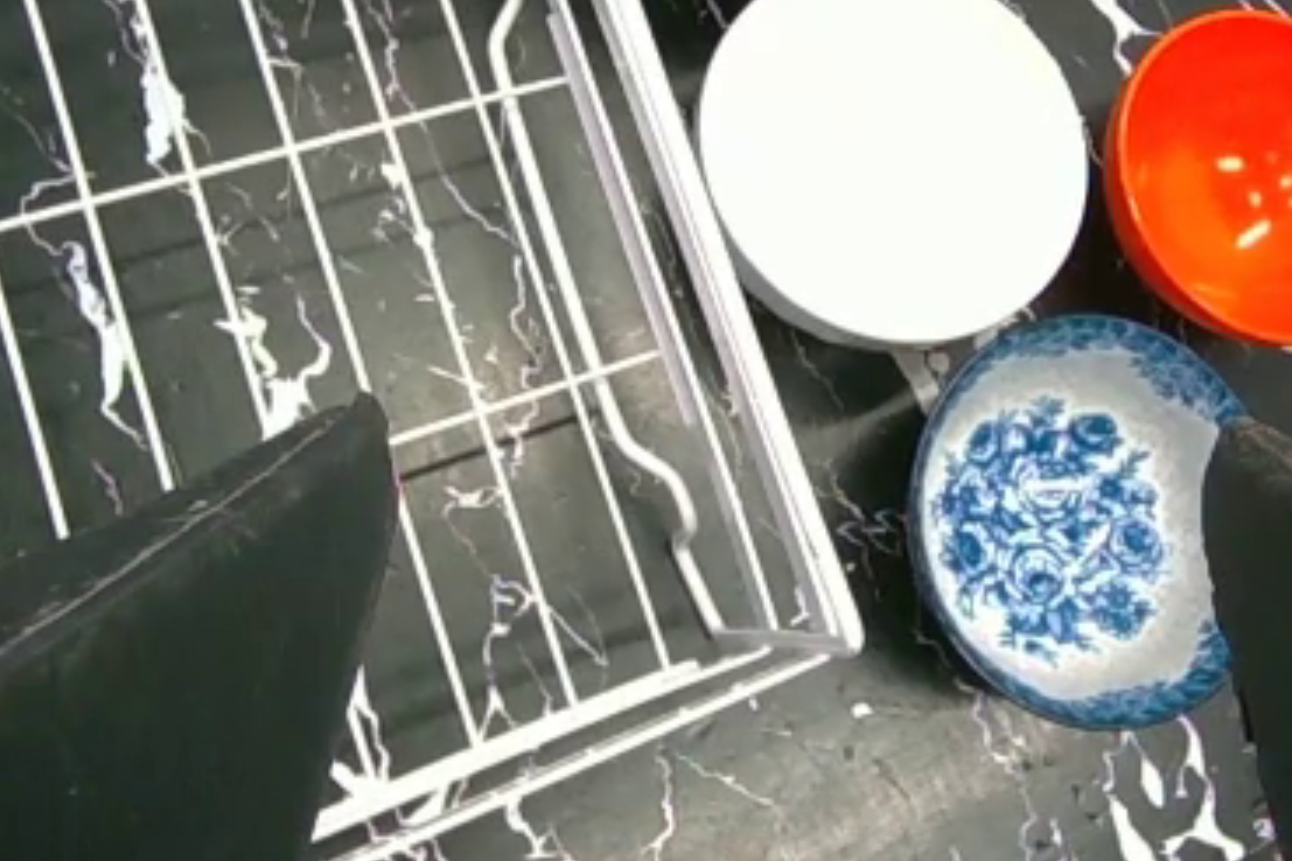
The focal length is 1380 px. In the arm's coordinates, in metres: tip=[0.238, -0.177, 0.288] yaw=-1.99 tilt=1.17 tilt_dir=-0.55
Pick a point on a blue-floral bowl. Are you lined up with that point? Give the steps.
Blue-floral bowl: pixel (1069, 439)
Where the gripper would land if lowered vertically: (530, 568)
Error right in the picture ≈ 0.167 m
Error up in the picture ≈ 0.043 m
Picture right, in the arm's axes = (cos(yaw), sin(yaw)) = (cos(-1.99), sin(-1.99)) = (-0.407, -0.913)
Picture up, in the arm's axes = (-sin(yaw), cos(yaw)) = (0.913, -0.407)
Move = error right * picture right + error up * picture up = 0.167 * (-0.407, -0.913) + 0.043 * (0.913, -0.407) = (-0.029, -0.170) m
New position = tip + move = (0.238, -0.177) + (-0.029, -0.170) = (0.209, -0.347) m
Distance to move = sqrt((-0.029)^2 + (-0.170)^2) = 0.172 m
Lined up (within 0.02 m)? 0.172 >= 0.02, so no
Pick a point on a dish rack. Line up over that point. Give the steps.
Dish rack: pixel (589, 596)
Where the gripper would land if lowered vertically: (530, 568)
Error right in the picture ≈ 0.018 m
Error up in the picture ≈ -0.008 m
Picture right, in the arm's axes = (cos(yaw), sin(yaw)) = (cos(-1.99), sin(-1.99)) = (-0.407, -0.913)
Picture up, in the arm's axes = (-sin(yaw), cos(yaw)) = (0.913, -0.407)
Move = error right * picture right + error up * picture up = 0.018 * (-0.407, -0.913) + (-0.008) * (0.913, -0.407) = (-0.015, -0.013) m
New position = tip + move = (0.238, -0.177) + (-0.015, -0.013) = (0.223, -0.190) m
Distance to move = sqrt((-0.015)^2 + (-0.013)^2) = 0.01985 m
Lined up before the move (within 0.02 m)? 0.01985 < 0.02, so yes
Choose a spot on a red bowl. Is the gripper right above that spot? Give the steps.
Red bowl: pixel (1265, 180)
Where the gripper would land if lowered vertically: (530, 568)
Error right in the picture ≈ 0.241 m
Error up in the picture ≈ 0.134 m
Picture right, in the arm's axes = (cos(yaw), sin(yaw)) = (cos(-1.99), sin(-1.99)) = (-0.407, -0.913)
Picture up, in the arm's axes = (-sin(yaw), cos(yaw)) = (0.913, -0.407)
Move = error right * picture right + error up * picture up = 0.241 * (-0.407, -0.913) + 0.134 * (0.913, -0.407) = (0.024, -0.275) m
New position = tip + move = (0.238, -0.177) + (0.024, -0.275) = (0.262, -0.452) m
Distance to move = sqrt(0.024^2 + (-0.275)^2) = 0.276 m
Lined up (within 0.02 m)? 0.276 >= 0.02, so no
